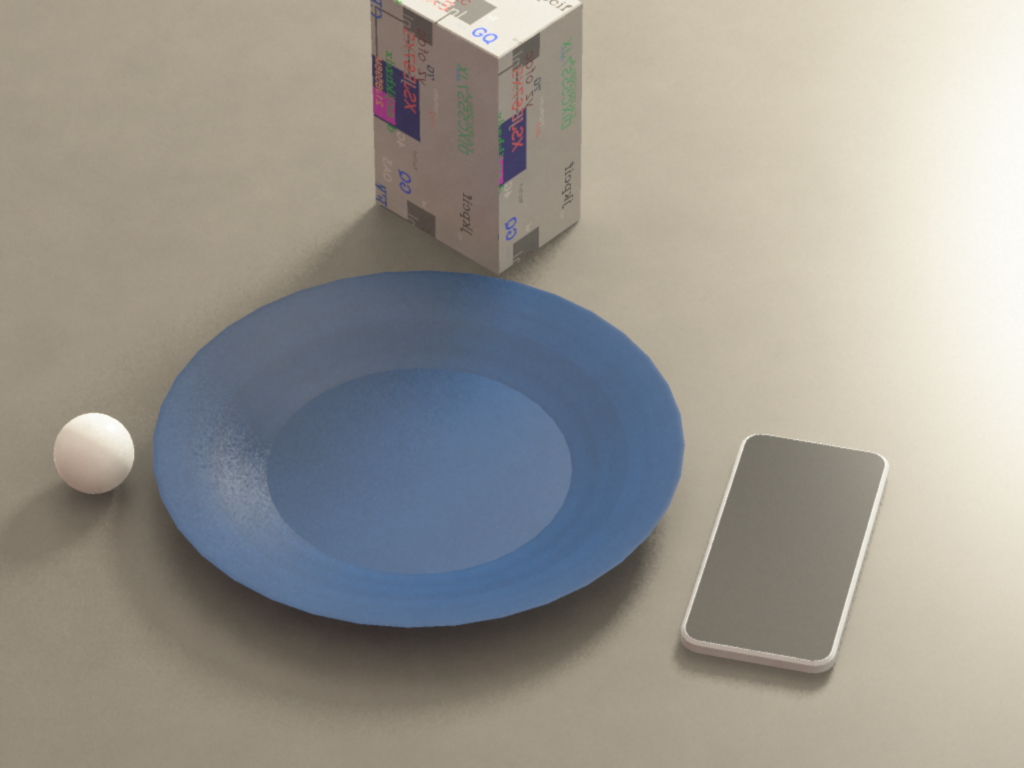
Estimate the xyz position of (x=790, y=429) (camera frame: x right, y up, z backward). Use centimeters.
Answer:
(14.1, -2.3, -229.2)

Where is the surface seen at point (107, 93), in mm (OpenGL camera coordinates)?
(-223, 160, -2502)

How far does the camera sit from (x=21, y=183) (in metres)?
2.44

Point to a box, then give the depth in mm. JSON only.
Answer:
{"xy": [479, 121], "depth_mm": 2326}

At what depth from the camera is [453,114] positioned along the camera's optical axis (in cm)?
233.9

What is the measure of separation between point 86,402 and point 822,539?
38.5 centimetres

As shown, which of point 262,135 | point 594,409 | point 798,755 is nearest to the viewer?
point 798,755

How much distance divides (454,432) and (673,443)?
114 mm

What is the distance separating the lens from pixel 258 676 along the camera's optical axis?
7.088 feet

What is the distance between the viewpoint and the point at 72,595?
7.225 feet

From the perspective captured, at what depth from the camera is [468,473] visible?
2262 mm

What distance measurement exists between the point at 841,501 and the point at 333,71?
1.464 ft

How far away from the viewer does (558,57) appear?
7.644 ft

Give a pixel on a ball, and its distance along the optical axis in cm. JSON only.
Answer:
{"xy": [93, 453], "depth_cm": 223.0}

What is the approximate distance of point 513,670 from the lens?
7.097ft

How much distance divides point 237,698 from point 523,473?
0.673 ft

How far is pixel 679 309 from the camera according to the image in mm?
2363

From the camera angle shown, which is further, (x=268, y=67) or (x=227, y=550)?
(x=268, y=67)

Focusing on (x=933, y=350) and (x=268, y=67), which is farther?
(x=268, y=67)
